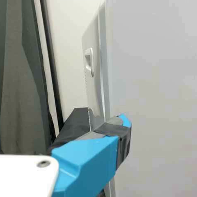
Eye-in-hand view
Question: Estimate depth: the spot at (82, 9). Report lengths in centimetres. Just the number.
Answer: 55.2

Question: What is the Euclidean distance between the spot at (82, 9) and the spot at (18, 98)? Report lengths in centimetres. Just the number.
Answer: 34.9

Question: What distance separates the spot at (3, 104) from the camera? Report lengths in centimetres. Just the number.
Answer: 64.1

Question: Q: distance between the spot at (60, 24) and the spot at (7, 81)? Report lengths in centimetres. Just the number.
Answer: 25.1

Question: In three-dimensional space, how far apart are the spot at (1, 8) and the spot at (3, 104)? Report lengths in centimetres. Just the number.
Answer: 30.3

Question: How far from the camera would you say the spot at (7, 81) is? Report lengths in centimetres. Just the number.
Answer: 61.2

